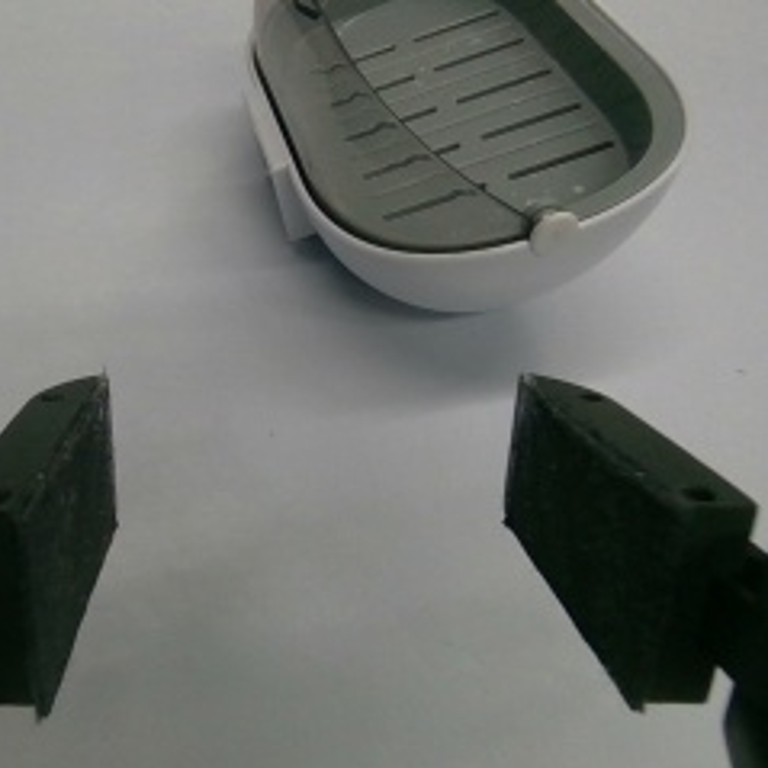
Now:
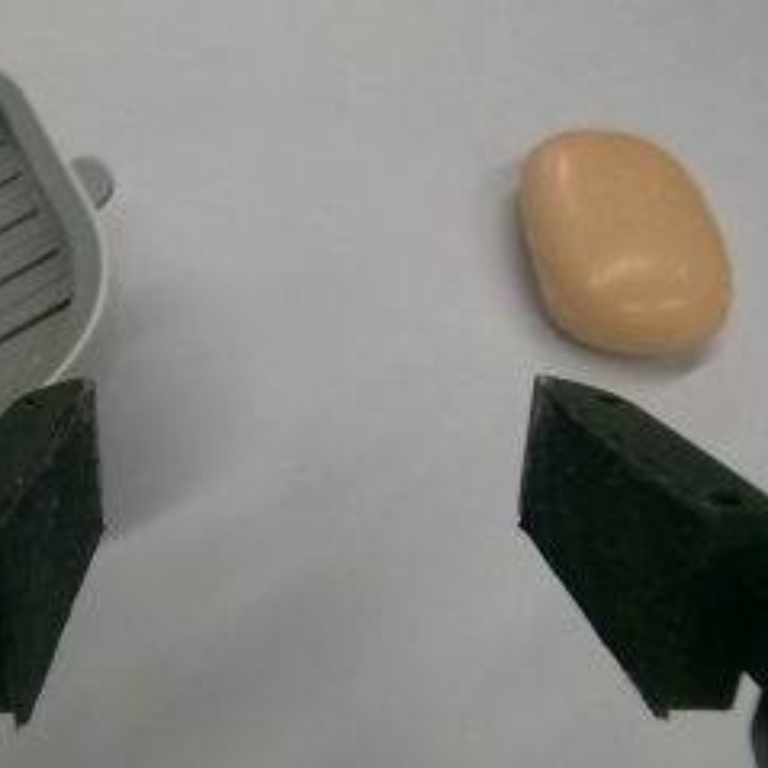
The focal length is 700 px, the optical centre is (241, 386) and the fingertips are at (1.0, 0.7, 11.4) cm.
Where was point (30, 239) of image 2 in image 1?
[547, 93]
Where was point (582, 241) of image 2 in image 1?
out of view
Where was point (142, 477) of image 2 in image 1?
[593, 343]
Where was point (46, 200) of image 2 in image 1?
[567, 63]
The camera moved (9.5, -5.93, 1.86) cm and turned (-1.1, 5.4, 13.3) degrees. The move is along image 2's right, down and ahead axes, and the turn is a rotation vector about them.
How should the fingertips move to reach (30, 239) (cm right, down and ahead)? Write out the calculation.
In image 1: (547, 93)
Lens distortion: small
Without the rotation = (547, 93) rotated by (1.1, -5.4, -13.3) degrees = (400, 33)
Disparity in x = 400 − 30 = 370 px
Pixels from centre = 400 − 241 = 159 px
Depth = (focal length × move right − pixels from centre × move ahead) / disparity = (700 × 9.5 − 159 × 1.86) / 370 = (6650 − 295.74) / 370 = 6354.26 / 370 = 17.2 cm
Right of the camera = (x − centre x) × depth / focal length = (30 − 241) × 17.2 / 700 = -5.2 cm
Down from the camera = (y − centre y) × depth / focal length = (239 − 386) × 17.2 / 700 = -3.6 cm
Offset = (right, down, depth) − fingertips = (-5.2, -3.6, 17.2) − (1.0, 0.7, 11.4) = (-6.2, -4.3, 5.8) cm
Would the fingertips close on that exact spot? no
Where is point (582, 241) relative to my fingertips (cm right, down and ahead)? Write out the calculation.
In image 1: out of view, so can't triangulate
Depth by eye ≈ 20.3 cm
Right of the camera = (x − centre x) × depth / focal length = (582 − 241) × 20.3 / 700 = 9.9 cm
Down from the camera = (y − centre y) × depth / focal length = (241 − 386) × 20.3 / 700 = -4.2 cm
Offset = (right, down, depth) − fingertips = (9.9, -4.2, 20.3) − (1.0, 0.7, 11.4) = (8.9, -4.9, 8.9) cm
Would the fingertips close on that exact spot? no
